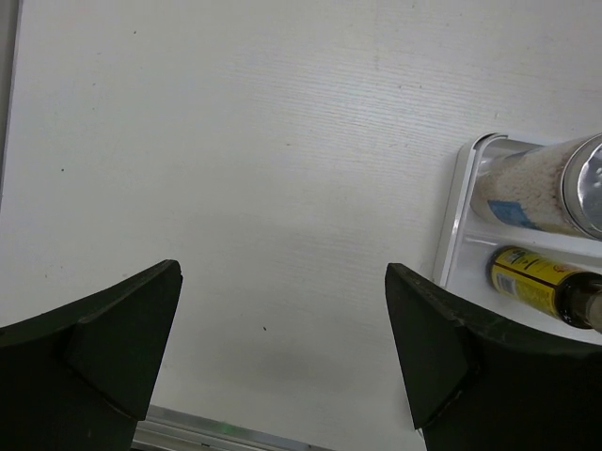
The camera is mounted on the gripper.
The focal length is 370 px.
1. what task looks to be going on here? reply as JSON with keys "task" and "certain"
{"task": "possibly picking items from or placing items into a white rack or tray", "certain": false}
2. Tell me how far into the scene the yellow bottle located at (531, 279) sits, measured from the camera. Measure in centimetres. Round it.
26 centimeters
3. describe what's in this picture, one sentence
A wrist-camera view of a mostly bare, pale surface with a few dark specks, two dark gripper fingers at the bottom, and a white rack or tray on the right holding a clear container of pale contents and a dark bottle with a yellow label.
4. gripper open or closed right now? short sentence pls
The gripper is open.
